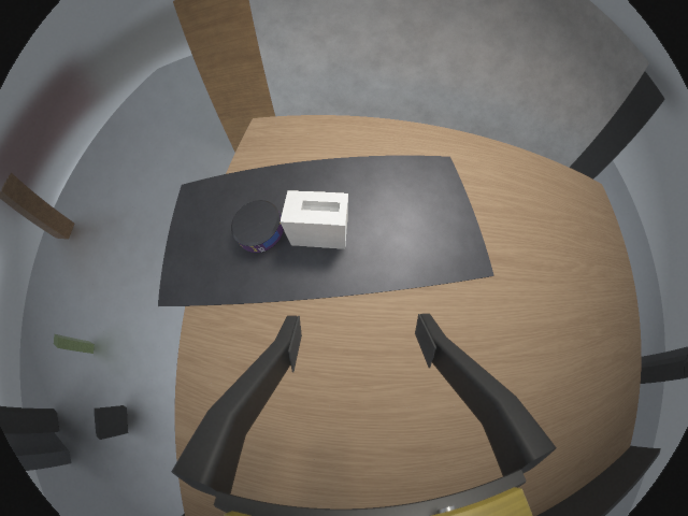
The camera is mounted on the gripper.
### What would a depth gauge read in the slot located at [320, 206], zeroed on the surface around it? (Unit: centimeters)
1.2 cm

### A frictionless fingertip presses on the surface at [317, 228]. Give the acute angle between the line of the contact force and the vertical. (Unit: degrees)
88°

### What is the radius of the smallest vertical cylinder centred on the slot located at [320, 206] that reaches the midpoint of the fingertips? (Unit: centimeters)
17.3 cm

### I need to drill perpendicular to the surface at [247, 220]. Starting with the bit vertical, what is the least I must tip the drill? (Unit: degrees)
0°

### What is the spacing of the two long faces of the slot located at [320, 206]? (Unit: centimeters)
1.6 cm

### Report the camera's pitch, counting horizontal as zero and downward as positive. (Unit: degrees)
69°

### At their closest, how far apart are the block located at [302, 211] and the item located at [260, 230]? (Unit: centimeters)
1.7 cm

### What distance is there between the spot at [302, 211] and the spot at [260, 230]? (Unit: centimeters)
8.4 cm

